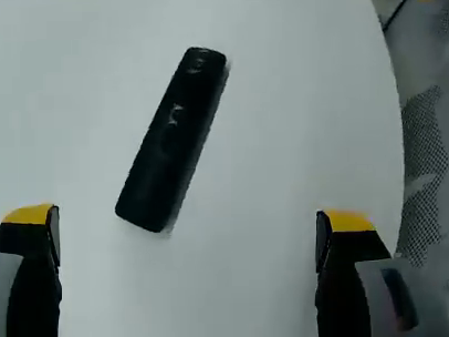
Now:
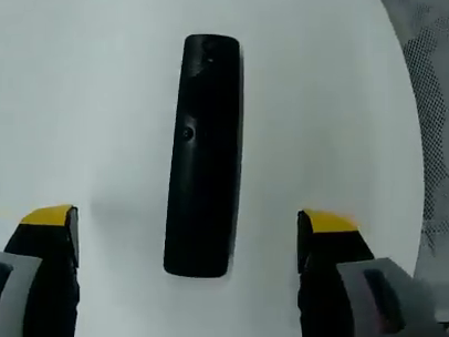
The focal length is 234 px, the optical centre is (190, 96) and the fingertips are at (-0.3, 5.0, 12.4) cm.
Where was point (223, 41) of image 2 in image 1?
[213, 55]
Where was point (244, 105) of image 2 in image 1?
[216, 112]
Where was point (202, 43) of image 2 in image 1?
[196, 55]
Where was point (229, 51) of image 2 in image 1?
[215, 64]
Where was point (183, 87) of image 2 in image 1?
[168, 91]
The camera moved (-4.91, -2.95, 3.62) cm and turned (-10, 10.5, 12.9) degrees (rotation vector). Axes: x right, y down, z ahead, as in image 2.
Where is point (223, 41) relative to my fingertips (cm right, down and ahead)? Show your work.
Same point in image 1: (213, 55)
Lens distortion: small
Corrected for the turn = (213, 55) rotated by (10, -10.5, -12.9) degrees = (155, 12)
Parallax in x = 155 - 223 = -68 px
Pixels from centre = 155 - 190 = -35 px
Depth = (focal length * move right - pixels from centre * move ahead) / parallax = (234 * (-4.91) - (-35) * 3.62) / (-68) = (-1148.94 - (-126.7)) / (-68) = -1022.24 / (-68) = 15.0 cm
Right of the camera = (x - centre x) * depth / focal length = (223 - 190) * 15.0 / 234 = 2.1 cm
Down from the camera = (y - centre y) * depth / focal length = (41 - 96) * 15.0 / 234 = -3.5 cm
Offset = (right, down, depth) - fingertips = (2.1, -3.5, 15.0) - (-0.3, 5.0, 12.4) = (2.4, -8.5, 2.6) cm
Between the fingers? no
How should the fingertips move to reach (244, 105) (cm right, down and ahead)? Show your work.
Same point in image 1: (216, 112)
Lens distortion: small
Corrected for the turn = (216, 112) rotated by (10, -10.5, -12.9) degrees = (172, 70)
Parallax in x = 172 - 244 = -72 px
Pixels from centre = 172 - 190 = -18 px
Depth = (focal length * move right - pixels from centre * move ahead) / parallax = (234 * (-4.91) - (-18) * 3.62) / (-72) = (-1148.94 - (-65.16)) / (-72) = -1083.78 / (-72) = 15.1 cm
Right of the camera = (x - centre x) * depth / focal length = (244 - 190) * 15.1 / 234 = 3.5 cm
Down from the camera = (y - centre y) * depth / focal length = (105 - 96) * 15.1 / 234 = 0.6 cm
Offset = (right, down, depth) - fingertips = (3.5, 0.6, 15.1) - (-0.3, 5.0, 12.4) = (3.8, -4.4, 2.7) cm
Between the fingers? no
